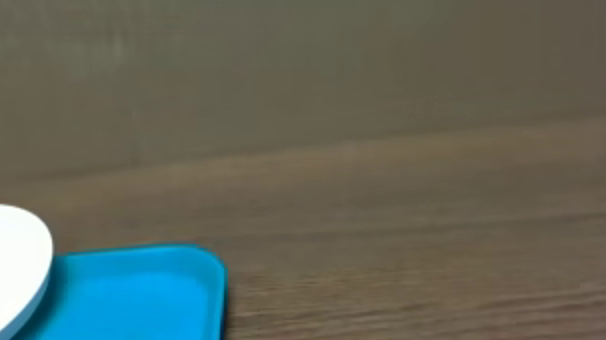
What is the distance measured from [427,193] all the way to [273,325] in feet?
0.61

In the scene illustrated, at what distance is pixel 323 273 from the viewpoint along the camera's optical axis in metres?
0.44

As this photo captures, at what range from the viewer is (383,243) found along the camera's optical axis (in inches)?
18.39

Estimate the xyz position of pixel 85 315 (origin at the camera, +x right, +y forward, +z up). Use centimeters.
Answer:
(-14.7, 41.9, -9.8)

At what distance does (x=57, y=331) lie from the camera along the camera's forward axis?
405mm

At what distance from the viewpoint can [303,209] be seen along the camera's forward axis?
52.3cm

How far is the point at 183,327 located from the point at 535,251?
229mm

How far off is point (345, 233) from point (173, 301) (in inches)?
5.40

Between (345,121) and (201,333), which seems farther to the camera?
(345,121)

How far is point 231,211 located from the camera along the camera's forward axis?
532mm

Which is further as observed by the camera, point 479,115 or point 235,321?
point 479,115

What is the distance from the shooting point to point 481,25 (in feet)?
1.92

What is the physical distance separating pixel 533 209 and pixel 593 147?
0.366 feet

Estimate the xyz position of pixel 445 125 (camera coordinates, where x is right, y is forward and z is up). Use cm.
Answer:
(12.5, 62.3, 4.1)

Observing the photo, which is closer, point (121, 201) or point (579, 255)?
point (579, 255)

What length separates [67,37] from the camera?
1.918 ft

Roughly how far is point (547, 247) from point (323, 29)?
0.860ft

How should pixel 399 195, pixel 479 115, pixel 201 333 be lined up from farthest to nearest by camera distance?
pixel 479 115 > pixel 399 195 > pixel 201 333

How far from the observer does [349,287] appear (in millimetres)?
425

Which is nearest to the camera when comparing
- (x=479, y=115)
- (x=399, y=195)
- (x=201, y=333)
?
(x=201, y=333)

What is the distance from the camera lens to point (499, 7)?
579mm

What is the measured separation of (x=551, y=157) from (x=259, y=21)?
26.5cm

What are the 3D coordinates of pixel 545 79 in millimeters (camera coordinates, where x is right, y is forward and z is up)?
(205, 605, 79)
